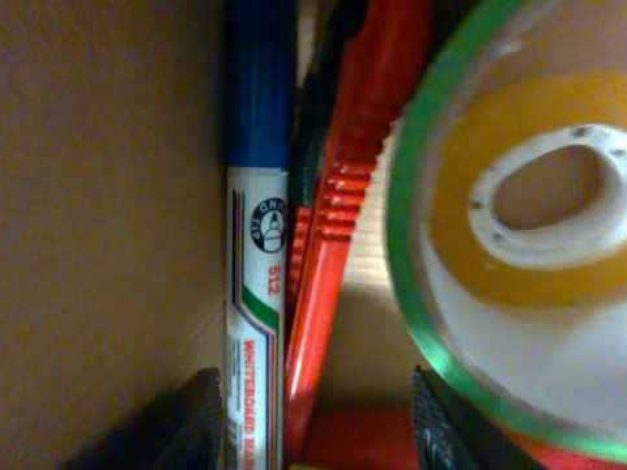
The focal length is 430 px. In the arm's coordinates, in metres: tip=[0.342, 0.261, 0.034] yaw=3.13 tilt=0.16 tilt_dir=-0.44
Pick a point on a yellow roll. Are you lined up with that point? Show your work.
Yellow roll: at (545, 105)
Going straight down, the gripper lands at: (337, 301)
Gap right in the picture: about 0.049 m
Gap up in the picture: about 0.059 m
Picture right, in the arm's axes = (cos(yaw), sin(yaw)) = (cos(3.13), sin(3.13)) = (-1.000, 0.012)
Picture up, in the arm's axes = (-sin(yaw), cos(yaw)) = (-0.012, -1.000)
Move = gap right * picture right + gap up * picture up = 0.049 * (-1.000, 0.012) + 0.059 * (-0.012, -1.000) = (-0.050, -0.058) m
New position = tip + move = (0.342, 0.261) + (-0.050, -0.058) = (0.292, 0.203) m
Distance to move = sqrt((-0.050)^2 + (-0.058)^2) = 0.077 m
Lined up (within 0.02 m)? 0.077 >= 0.02, so no
